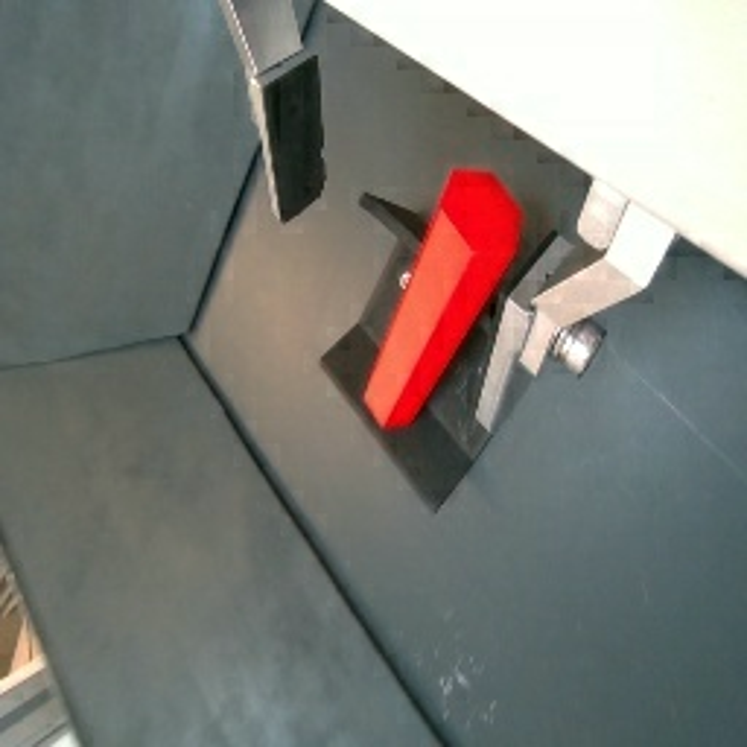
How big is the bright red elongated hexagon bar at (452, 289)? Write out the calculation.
Physical size ≈ 14.5 cm
Opposite edges: (400, 424), (496, 180)
Size in pixels = √((496 − 400)² + (424 − 180)²) = 262 px
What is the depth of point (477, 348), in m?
0.313
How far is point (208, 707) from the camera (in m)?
0.356
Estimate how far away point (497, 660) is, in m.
0.329
